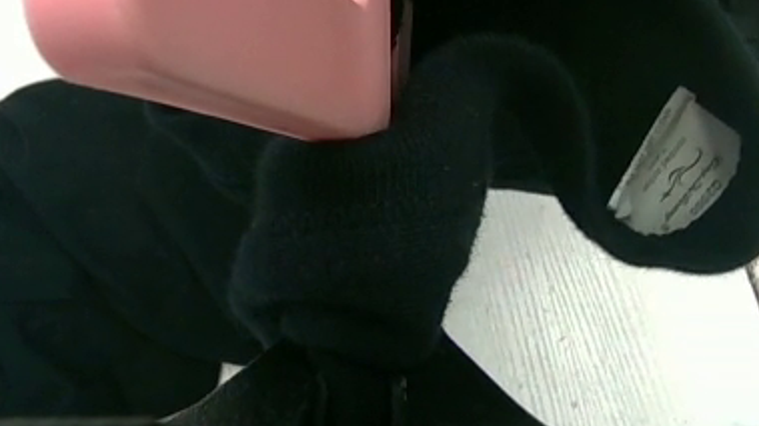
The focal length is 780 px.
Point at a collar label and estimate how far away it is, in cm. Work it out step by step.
Pixel: (669, 165)
Edges: (641, 148), (719, 195)
Apparent size = √((719 − 641)² + (195 − 148)²) = 91 px
True size ≈ 1.6 cm
Distance from the camera = focal length × true size ÷ apparent size = 780 × 1.6 ÷ 91 = 13.7 cm
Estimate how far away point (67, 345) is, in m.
0.372
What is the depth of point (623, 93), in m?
0.126
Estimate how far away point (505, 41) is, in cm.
11.9
